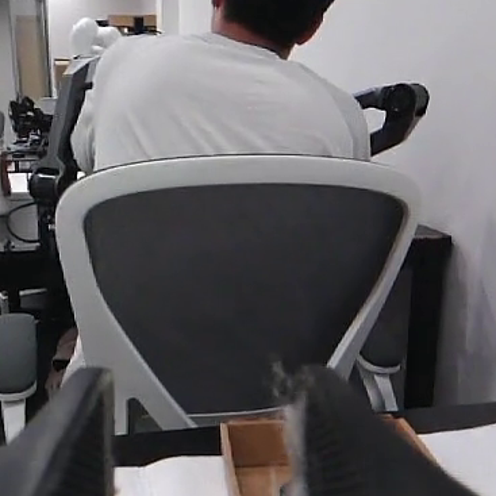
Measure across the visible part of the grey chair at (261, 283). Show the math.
Real span ≈ 41.8 cm
Opposite edges: (73, 307), (400, 266)
Span in the image = √((400 − 73)² + (307 − 266)²) = 330 px
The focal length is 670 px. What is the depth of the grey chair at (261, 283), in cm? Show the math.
Depth = focal length × real span / span in the image = 670 × 41.8 / 330 = 84.9 cm
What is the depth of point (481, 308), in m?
1.445
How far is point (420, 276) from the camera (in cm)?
156.2
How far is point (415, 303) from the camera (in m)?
1.579
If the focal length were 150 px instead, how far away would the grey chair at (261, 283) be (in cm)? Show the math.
Depth = focal length × real span / span in the image = 150 × 41.8 / 330 = 19.0 cm
